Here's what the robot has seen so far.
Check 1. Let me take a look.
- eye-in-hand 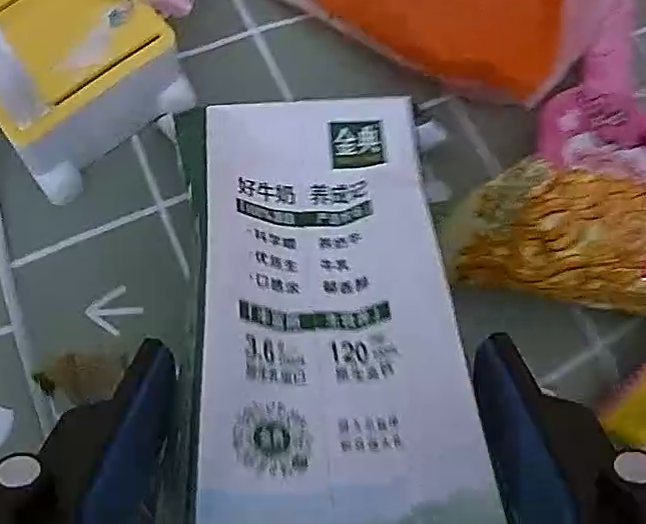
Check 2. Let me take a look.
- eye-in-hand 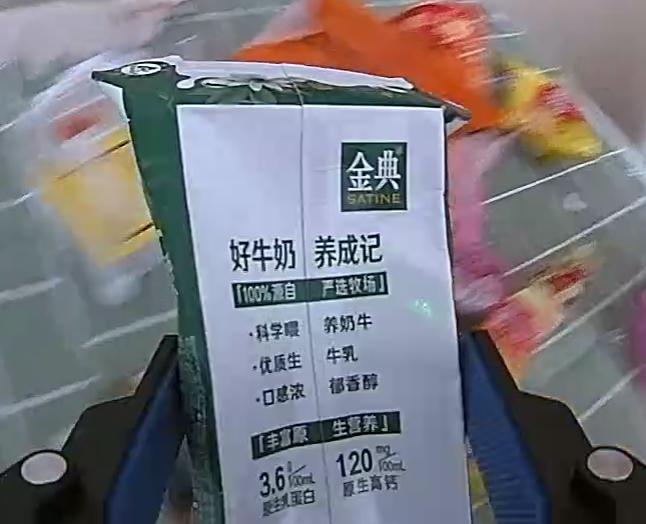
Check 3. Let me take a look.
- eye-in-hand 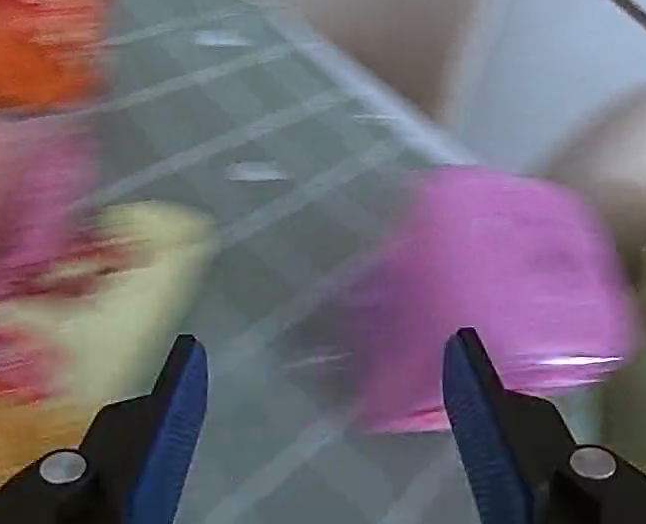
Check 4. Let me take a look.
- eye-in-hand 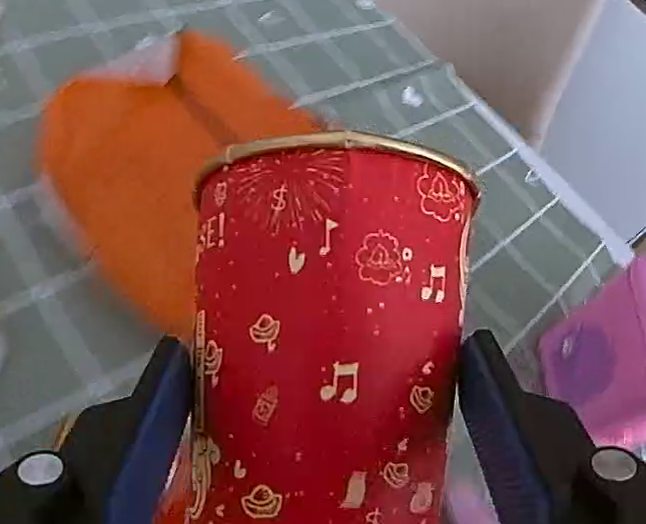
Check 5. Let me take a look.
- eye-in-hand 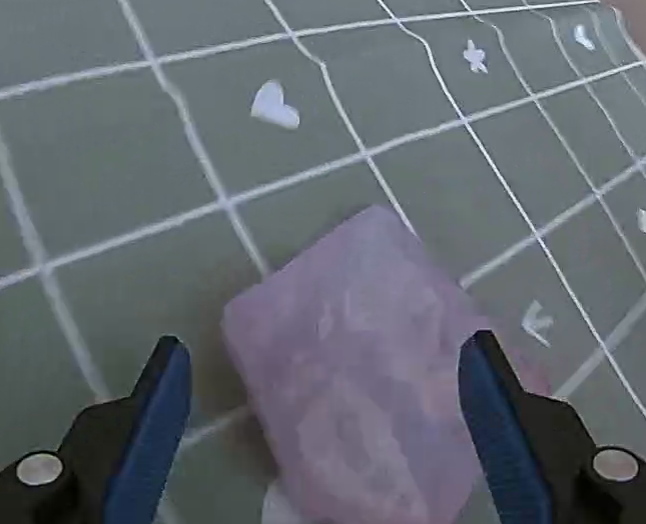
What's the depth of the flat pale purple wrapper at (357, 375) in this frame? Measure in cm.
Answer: 15.2 cm
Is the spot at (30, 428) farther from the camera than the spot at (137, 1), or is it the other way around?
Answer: The spot at (137, 1)
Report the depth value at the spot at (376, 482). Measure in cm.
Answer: 14.3 cm
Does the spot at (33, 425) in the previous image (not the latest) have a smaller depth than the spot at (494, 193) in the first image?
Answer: No
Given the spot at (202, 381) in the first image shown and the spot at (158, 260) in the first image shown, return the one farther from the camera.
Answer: The spot at (158, 260) in the first image shown
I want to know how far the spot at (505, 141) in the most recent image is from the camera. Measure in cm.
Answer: 21.7 cm
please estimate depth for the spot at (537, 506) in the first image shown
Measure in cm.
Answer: 8.1 cm
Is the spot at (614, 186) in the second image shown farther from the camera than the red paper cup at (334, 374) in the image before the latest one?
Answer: Yes
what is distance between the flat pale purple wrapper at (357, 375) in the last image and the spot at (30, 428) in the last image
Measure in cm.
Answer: 7.9 cm
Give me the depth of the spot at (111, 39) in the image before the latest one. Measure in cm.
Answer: 33.3 cm
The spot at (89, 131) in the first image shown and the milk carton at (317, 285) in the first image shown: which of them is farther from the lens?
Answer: The spot at (89, 131) in the first image shown
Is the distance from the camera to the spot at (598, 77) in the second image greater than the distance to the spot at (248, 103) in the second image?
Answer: Yes
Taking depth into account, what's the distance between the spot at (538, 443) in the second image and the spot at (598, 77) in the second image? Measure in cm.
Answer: 97.7 cm
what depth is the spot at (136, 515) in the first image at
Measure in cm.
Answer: 8.5 cm
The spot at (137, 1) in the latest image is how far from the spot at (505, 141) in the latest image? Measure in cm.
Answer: 13.7 cm
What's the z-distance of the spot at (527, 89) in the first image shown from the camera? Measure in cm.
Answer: 16.3 cm
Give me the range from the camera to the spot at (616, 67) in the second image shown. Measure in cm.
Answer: 88.3 cm
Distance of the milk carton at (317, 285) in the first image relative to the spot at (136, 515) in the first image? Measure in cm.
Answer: 5.0 cm
